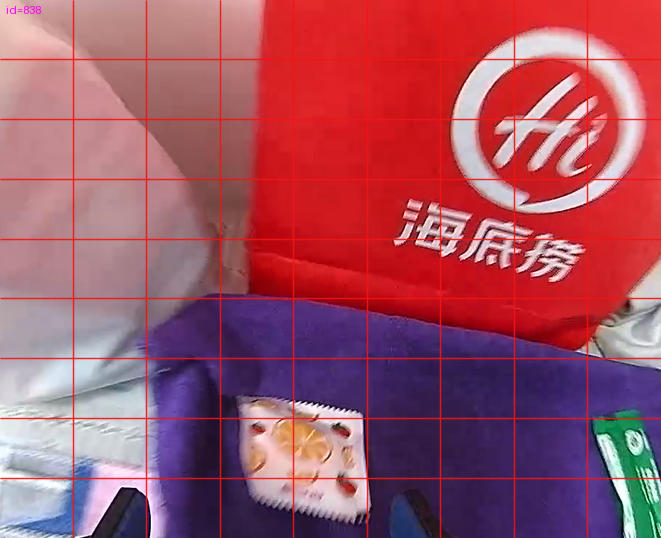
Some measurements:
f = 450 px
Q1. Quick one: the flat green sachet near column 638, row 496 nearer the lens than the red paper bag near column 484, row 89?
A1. no

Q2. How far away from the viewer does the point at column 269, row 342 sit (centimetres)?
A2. 21.8

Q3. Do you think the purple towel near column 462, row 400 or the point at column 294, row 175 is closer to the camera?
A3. point at column 294, row 175

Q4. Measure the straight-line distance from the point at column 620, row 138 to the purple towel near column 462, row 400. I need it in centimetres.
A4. 16.3

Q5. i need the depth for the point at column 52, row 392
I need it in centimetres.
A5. 17.5

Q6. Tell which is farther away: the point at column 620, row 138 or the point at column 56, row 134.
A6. point at column 620, row 138

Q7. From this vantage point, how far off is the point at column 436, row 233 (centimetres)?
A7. 20.4

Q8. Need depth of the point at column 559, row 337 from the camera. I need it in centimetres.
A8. 25.8

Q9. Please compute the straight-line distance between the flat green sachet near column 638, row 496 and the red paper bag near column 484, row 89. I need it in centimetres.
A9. 26.2

